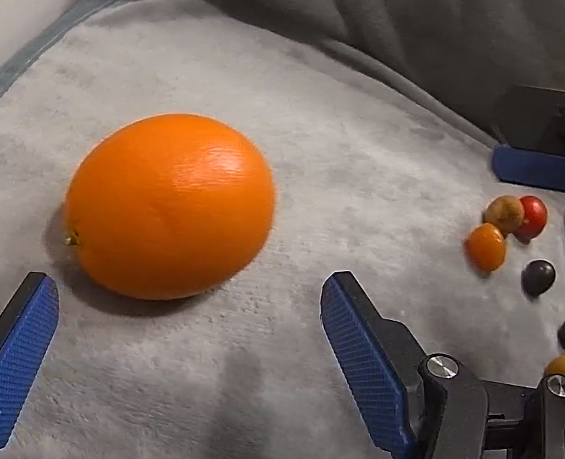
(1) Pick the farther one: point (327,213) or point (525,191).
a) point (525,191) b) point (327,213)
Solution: a)
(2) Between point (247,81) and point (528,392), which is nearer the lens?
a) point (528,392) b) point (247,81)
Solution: a)
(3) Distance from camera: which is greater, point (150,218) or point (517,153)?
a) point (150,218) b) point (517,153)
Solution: b)
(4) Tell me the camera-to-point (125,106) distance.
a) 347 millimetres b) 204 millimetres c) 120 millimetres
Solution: b)
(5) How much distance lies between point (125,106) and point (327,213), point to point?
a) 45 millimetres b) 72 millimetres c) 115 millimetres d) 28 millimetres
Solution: c)
